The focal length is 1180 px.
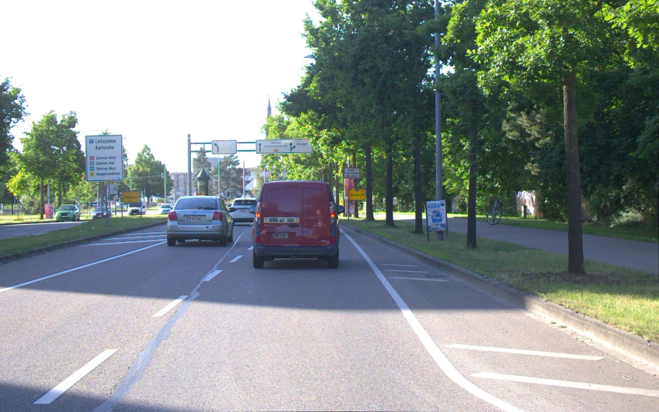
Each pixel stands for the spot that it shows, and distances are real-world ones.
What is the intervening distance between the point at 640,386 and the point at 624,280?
937 centimetres

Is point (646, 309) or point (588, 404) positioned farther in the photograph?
point (646, 309)

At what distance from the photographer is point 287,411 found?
8.35m

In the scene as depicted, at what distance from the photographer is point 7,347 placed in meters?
11.6

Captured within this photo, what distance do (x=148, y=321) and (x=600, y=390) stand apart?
20.8 feet

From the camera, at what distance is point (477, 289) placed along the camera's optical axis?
19.0m

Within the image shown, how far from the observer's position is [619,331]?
39.3 feet

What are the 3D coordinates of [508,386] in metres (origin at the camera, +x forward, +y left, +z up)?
(9.49, -1.46, -1.48)

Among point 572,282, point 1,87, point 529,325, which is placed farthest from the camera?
point 1,87

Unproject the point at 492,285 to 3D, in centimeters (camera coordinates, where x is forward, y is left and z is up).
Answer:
(1848, -260, -131)

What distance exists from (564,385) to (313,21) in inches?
1962

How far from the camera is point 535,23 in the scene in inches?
715

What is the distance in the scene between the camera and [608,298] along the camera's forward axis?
1516cm

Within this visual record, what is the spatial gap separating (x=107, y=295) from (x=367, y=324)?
5.37 m

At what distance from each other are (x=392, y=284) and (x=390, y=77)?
1967cm

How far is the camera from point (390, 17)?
1448 inches

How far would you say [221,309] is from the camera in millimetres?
15537

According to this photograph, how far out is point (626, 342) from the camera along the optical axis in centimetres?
1128

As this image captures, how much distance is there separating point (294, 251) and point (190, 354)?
11.7 metres

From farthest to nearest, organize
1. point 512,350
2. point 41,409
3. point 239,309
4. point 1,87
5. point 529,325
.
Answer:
point 1,87
point 239,309
point 529,325
point 512,350
point 41,409

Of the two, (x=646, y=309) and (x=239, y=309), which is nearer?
(x=646, y=309)

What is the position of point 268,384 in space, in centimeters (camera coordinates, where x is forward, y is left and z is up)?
(944, 47, -146)

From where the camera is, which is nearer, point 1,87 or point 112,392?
point 112,392
